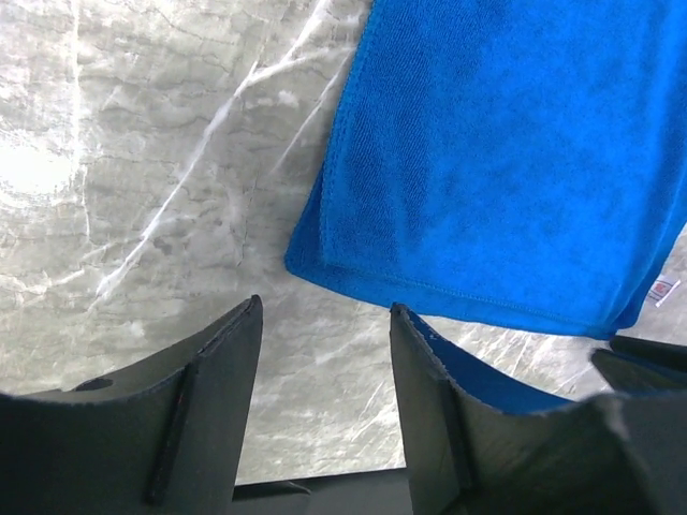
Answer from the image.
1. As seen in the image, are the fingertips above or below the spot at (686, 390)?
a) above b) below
a)
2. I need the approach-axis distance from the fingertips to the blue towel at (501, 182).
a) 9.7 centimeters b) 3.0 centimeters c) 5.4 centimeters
a)
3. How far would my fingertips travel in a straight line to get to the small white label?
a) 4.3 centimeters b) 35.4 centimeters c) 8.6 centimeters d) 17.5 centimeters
b)
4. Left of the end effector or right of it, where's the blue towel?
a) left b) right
b)
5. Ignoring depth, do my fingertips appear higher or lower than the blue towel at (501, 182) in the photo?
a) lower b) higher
a)
